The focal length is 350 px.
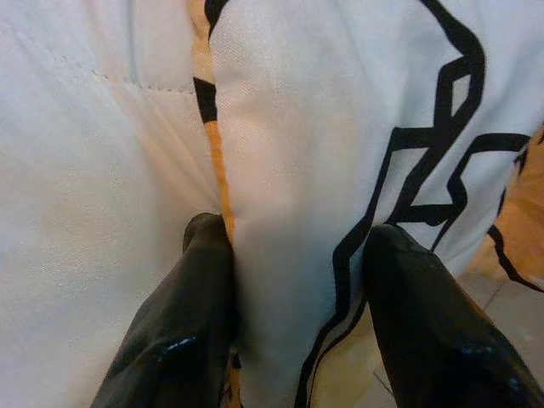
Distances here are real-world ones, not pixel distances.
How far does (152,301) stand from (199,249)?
0.014m

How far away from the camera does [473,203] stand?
11.9 centimetres

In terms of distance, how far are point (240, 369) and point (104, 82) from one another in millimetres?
79

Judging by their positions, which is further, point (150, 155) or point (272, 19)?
point (150, 155)

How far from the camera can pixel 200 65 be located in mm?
71

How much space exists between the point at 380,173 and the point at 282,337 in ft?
0.147

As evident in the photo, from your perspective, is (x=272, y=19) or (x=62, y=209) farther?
(x=62, y=209)

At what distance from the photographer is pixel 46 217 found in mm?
85

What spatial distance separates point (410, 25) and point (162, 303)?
0.262 feet

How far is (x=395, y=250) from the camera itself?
78mm

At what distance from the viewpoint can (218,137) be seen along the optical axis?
7.3cm

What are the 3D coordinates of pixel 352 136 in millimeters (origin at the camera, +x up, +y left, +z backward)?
(14, -16, -73)

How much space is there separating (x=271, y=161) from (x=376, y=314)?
0.044 metres

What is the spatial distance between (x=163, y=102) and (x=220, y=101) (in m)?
0.024

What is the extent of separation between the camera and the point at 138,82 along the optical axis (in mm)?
85

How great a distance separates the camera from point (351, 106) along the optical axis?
7.2 cm

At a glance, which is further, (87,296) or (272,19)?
(87,296)

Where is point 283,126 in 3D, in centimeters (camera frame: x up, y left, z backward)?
(1.5, -0.2, -6.9)

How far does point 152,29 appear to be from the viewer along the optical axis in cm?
8.1

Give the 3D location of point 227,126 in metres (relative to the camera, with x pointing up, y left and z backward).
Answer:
(0.016, 0.010, -0.071)

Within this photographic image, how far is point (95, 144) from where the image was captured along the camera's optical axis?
0.085 meters
